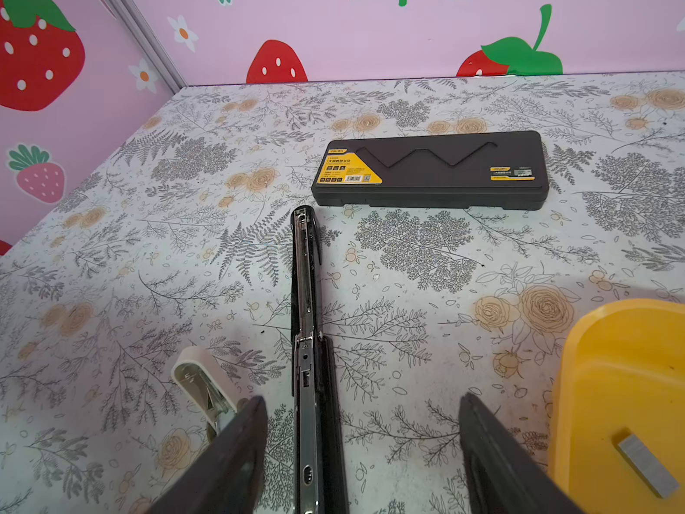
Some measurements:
Question: The yellow label @ (343,168) — how much sideways and how much up or down to line up, in centimeters?
Answer: 1.9 cm left; 0.8 cm up

Question: Please say if the yellow tray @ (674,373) is on the left or right of the tool.
Answer: Right

Question: How far must you still advance to be level with the yellow label @ (343,168), in centimeters?
Answer: 28.7 cm

Question: Tell me the along-axis distance from the gripper's tips to the yellow tray. Give it in centimeters.
Answer: 6.8 cm

